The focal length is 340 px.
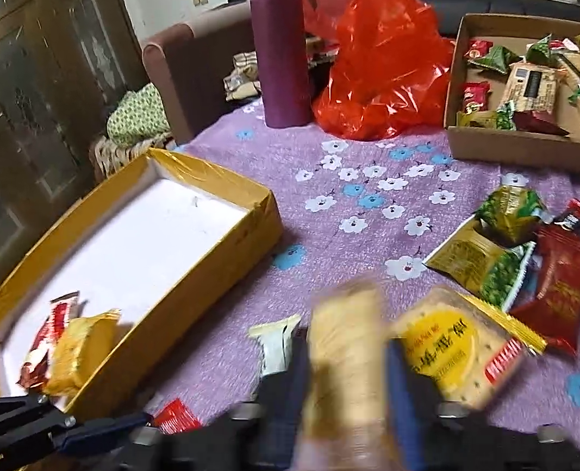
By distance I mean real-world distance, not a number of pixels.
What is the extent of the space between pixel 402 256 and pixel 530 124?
0.16 meters

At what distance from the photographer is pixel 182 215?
1.074 ft

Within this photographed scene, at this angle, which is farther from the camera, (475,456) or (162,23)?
(162,23)

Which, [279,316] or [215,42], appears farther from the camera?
[215,42]

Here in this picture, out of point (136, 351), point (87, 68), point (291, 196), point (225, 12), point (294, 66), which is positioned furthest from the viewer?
point (87, 68)

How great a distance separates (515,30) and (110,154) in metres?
2.35

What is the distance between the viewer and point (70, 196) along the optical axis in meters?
2.62

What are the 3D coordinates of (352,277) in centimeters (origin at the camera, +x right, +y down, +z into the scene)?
(4.2, 2.8, 22.3)

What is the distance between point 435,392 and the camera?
8.0 cm

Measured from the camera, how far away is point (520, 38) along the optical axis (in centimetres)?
34.3

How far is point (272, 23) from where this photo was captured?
33.9 cm

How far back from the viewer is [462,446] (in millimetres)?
56

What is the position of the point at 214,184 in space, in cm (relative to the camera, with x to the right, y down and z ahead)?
(-7.3, -4.9, 31.4)

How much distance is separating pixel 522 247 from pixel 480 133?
0.12 m

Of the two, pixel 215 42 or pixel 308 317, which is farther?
pixel 215 42

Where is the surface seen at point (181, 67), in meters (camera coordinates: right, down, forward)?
(-0.459, -0.676, 1.187)

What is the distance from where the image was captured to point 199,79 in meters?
1.27

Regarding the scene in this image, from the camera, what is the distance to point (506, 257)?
16.7 centimetres

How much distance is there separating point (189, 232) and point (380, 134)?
0.22m

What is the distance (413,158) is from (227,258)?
0.19m

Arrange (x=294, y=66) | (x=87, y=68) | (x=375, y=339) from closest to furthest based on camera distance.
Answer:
(x=375, y=339)
(x=294, y=66)
(x=87, y=68)

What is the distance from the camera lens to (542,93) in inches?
9.73

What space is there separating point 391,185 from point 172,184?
0.25 metres
